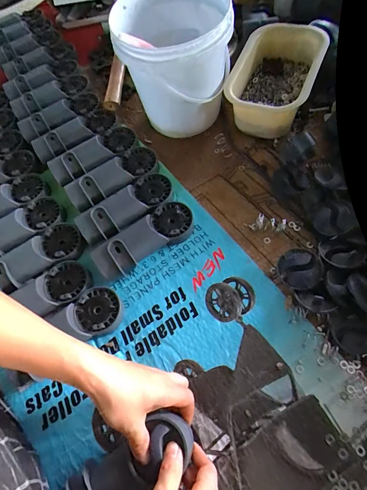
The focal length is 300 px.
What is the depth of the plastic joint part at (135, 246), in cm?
44.9
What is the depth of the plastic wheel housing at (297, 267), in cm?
41.0
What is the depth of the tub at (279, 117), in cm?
52.1
